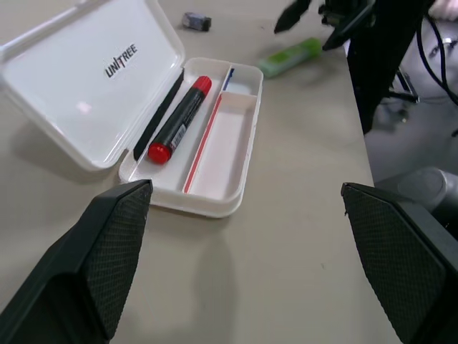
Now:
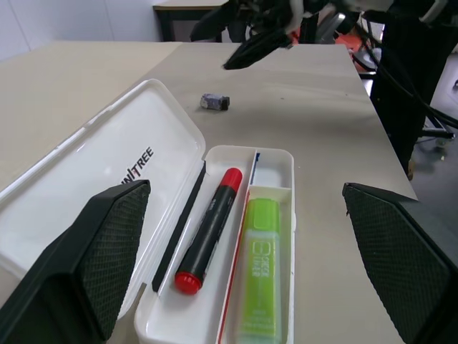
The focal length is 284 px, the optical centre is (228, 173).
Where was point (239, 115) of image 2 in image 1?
[219, 36]
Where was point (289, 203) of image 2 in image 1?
[253, 107]
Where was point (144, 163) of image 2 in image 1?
[129, 57]
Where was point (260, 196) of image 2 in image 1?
[230, 101]
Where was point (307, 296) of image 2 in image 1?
[258, 173]
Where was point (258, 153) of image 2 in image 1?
[233, 69]
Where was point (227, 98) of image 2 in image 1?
[209, 19]
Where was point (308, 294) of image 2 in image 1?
[259, 172]
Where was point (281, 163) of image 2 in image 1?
[252, 79]
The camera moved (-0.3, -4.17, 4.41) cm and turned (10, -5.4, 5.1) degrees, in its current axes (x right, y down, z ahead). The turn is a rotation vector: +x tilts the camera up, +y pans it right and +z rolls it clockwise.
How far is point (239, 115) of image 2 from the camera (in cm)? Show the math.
In image 1: (219, 36)
Lens distortion: small
With the camera's turn undone = (219, 36) rotated by (-10, 5.4, -5.1) degrees = (236, 93)
Disparity in y = 93 - 115 = -22 px
Pixels from centre = 93 - 173 = -80 px
Depth = (focal length × move down - pixels from centre × move ahead) / disparity = (284 × (-4.17) - (-80) × 4.41) / (-22) = (-1184.28 - (-352.8)) / (-22) = -831.48 / (-22) = 37.8 cm
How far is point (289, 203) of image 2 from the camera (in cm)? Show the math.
In image 1: (253, 107)
Lens distortion: small
With the camera's turn undone = (253, 107) rotated by (-10, 5.4, -5.1) degrees = (276, 154)
Disparity in y = 154 - 203 = -49 px
Pixels from centre = 154 - 173 = -19 px
Depth = (focal length × move down - pixels from centre × move ahead) / disparity = (284 × (-4.17) - (-19) × 4.41) / (-49) = (-1184.28 - (-83.79)) / (-49) = -1100.49 / (-49) = 22.5 cm
